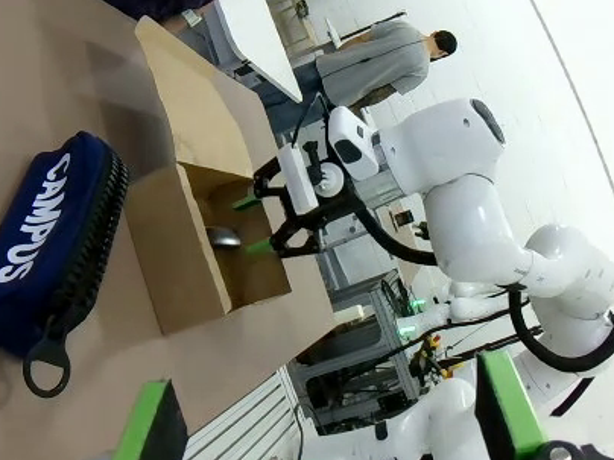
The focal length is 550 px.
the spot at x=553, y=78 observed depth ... 3.794 m
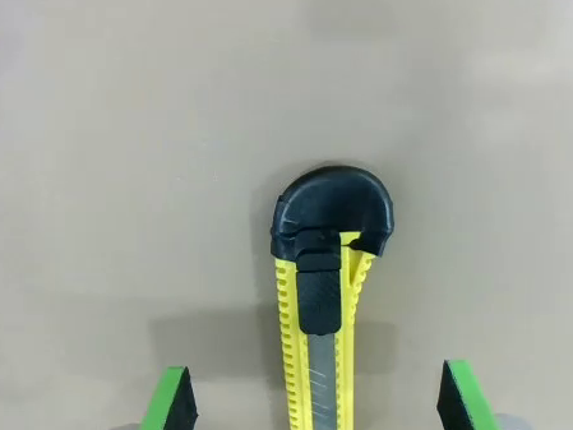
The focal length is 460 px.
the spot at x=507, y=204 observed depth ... 0.146 m
